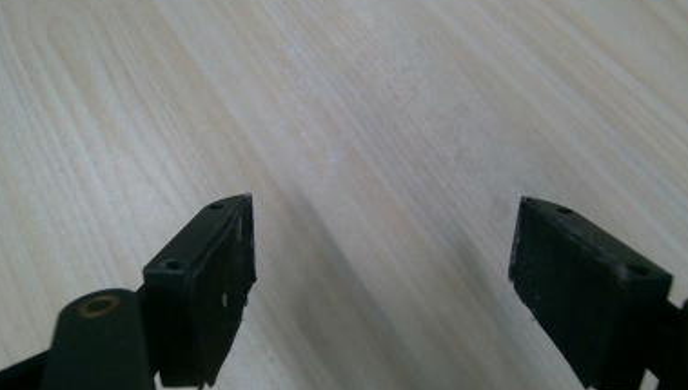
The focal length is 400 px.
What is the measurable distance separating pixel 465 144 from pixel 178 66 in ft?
0.342

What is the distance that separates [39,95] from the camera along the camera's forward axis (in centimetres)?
14.1

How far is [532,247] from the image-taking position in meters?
0.086

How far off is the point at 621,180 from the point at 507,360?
0.218 feet

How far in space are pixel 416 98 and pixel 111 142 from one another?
106 mm

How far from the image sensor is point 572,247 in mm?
73

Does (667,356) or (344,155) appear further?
(344,155)

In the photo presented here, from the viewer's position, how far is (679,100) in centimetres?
12.7

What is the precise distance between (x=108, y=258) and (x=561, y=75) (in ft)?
0.529

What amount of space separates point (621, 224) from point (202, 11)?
160 millimetres

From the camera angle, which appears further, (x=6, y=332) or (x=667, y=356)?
(x=6, y=332)

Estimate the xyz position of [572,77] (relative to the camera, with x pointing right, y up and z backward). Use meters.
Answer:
(0.077, 0.040, -0.131)

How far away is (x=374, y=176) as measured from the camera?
5.05 inches

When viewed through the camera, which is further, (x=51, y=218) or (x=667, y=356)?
(x=51, y=218)

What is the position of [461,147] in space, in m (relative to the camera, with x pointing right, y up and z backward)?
(0.039, 0.015, -0.129)

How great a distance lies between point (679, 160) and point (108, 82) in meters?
0.194

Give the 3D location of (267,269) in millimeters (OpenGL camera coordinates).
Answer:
(-24, -23, -124)

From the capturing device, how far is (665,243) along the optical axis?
11.9cm

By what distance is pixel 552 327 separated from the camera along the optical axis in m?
0.080

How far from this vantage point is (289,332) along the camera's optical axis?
12.0 centimetres

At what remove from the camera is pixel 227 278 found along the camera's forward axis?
78 mm
